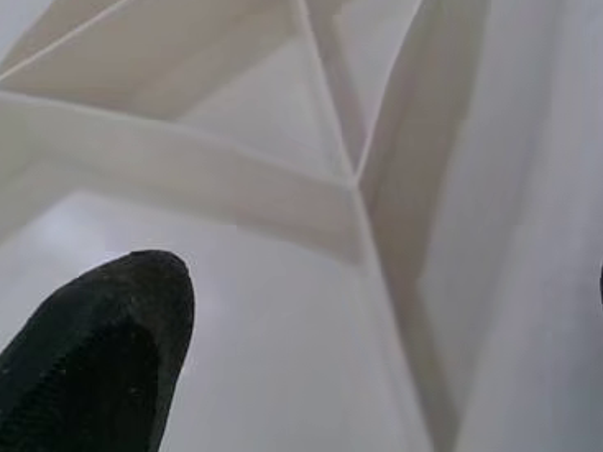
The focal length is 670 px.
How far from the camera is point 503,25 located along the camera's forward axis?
179mm

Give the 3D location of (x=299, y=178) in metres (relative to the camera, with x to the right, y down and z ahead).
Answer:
(0.000, -0.012, 0.164)

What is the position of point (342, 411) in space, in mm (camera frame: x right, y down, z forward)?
(9, 39, 141)

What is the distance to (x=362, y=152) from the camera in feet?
0.554

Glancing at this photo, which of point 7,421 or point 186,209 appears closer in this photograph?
point 7,421

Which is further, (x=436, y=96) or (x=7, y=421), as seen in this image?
(x=436, y=96)

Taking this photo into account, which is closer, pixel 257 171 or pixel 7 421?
pixel 7 421

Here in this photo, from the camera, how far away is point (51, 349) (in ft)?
0.225

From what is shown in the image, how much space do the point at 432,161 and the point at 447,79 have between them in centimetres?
2.6

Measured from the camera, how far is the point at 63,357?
0.067 meters

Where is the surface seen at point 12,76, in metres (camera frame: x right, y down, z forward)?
(-0.079, -0.041, 0.184)

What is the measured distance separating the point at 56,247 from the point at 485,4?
13.8 cm

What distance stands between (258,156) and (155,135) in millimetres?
29

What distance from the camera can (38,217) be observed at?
0.190 meters

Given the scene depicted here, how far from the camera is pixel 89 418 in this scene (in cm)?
7.0

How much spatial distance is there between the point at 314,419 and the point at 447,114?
0.273 ft

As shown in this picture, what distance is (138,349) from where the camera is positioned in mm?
79

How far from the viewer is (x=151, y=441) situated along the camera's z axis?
83 millimetres

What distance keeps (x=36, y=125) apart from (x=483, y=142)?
12.2 centimetres

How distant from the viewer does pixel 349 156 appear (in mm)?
173

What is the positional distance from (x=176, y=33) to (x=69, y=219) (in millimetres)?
61
